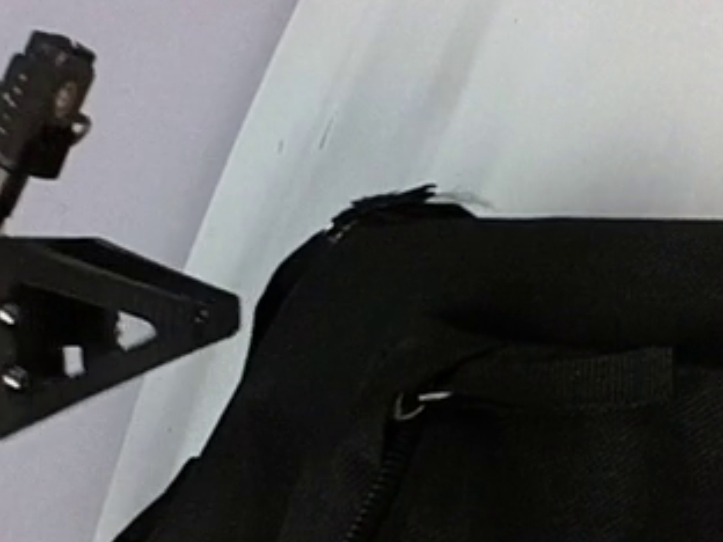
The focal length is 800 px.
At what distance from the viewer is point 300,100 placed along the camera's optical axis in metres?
0.604

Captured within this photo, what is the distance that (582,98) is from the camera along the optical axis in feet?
1.178

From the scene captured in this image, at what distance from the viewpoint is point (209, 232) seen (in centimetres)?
65.4

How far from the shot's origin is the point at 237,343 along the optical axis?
545 mm

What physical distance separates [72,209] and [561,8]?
16.58 inches

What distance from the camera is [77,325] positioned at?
0.914ft

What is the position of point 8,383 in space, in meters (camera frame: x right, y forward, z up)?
(-0.116, 0.242, -0.034)

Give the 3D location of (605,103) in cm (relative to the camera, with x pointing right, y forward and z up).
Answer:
(10.9, 34.6, 7.8)

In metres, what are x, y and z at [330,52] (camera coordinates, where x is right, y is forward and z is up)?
(-0.026, 0.595, 0.166)

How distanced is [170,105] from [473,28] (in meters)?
0.309

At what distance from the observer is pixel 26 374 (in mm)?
249

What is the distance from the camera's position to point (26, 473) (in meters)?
0.626

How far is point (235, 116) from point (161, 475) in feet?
1.021

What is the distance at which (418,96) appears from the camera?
47.2cm

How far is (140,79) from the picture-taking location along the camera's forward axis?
0.644 meters

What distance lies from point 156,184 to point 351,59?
0.209 meters
